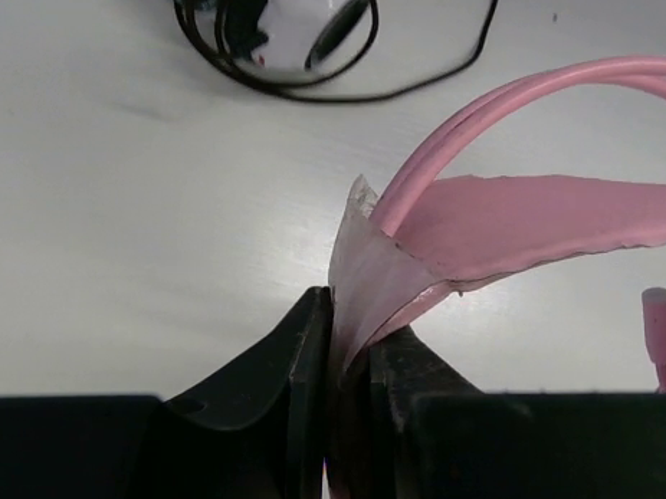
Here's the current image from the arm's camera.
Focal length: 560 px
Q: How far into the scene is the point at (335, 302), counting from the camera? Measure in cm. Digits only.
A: 12.8
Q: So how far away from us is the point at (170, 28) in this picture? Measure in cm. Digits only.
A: 36.7
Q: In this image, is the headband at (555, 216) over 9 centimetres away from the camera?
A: yes
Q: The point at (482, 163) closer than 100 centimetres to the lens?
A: yes
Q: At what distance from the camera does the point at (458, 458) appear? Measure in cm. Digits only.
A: 3.1
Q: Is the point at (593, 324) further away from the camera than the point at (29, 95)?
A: yes
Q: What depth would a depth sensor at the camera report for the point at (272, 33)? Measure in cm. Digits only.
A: 31.2
